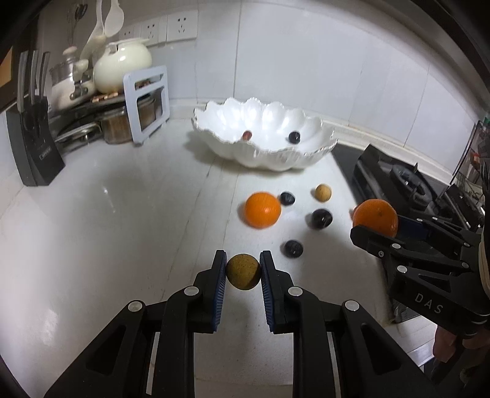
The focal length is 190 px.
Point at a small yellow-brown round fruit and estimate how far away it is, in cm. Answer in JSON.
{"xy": [242, 267], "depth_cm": 10.6}
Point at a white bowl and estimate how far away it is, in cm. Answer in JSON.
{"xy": [222, 125], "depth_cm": 39.3}
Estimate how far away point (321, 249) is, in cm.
21.6
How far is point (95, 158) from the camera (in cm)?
33.5
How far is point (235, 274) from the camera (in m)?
0.105
